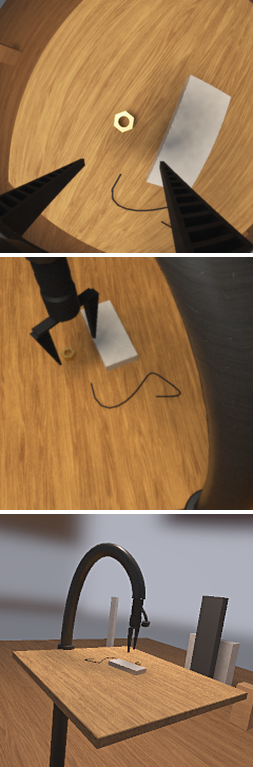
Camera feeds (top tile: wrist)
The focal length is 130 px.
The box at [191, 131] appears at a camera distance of 0.163 m.
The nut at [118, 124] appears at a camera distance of 0.183 m.
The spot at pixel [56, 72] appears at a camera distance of 0.201 m.
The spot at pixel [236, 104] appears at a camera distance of 0.165 m.
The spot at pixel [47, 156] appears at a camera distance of 0.226 m.
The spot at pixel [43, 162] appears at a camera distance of 0.230 m.
